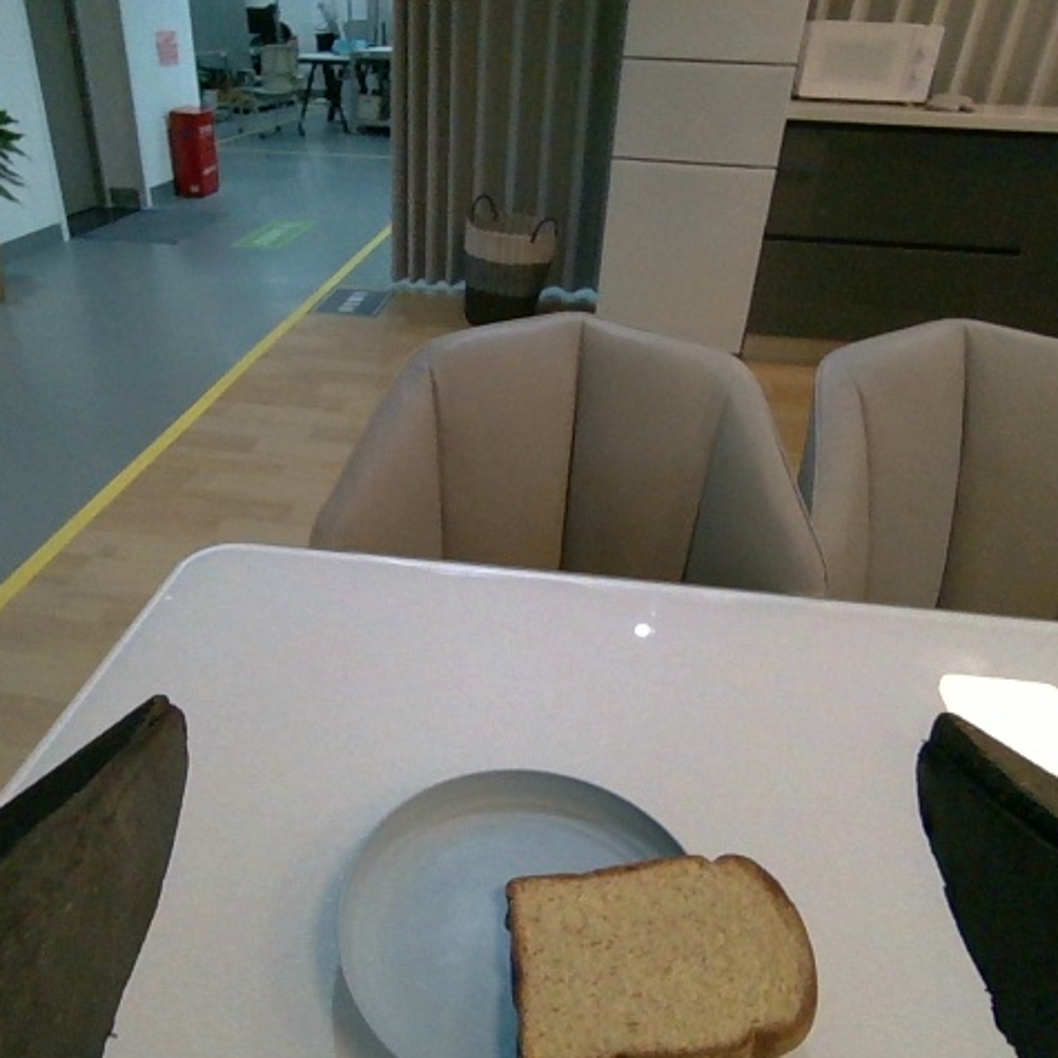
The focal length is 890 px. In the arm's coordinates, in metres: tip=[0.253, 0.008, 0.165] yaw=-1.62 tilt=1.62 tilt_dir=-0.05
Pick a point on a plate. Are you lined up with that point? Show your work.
Plate: at (435, 894)
Going straight down, the gripper lands: below the image
Error right in the image ≈ -0.013 m
Error up in the image ≈ 0.265 m
Image right, in the arm's axes = (cos(yaw), sin(yaw)) = (cos(-1.62), sin(-1.62)) = (-0.049, -0.999)
Image up, in the arm's axes = (-sin(yaw), cos(yaw)) = (0.999, -0.049)
Move = error right · image right + error up · image up = -0.013 · (-0.049, -0.999) + 0.265 · (0.999, -0.049) = (0.265, 0.000) m
New position = tip + move = (0.253, 0.008) + (0.265, 0.000) = (0.518, 0.008) m
Length of the move = √(0.265² + 0.000²) = 0.265 m
Lined up (within 0.02 m)? 0.265 ≥ 0.02, so no
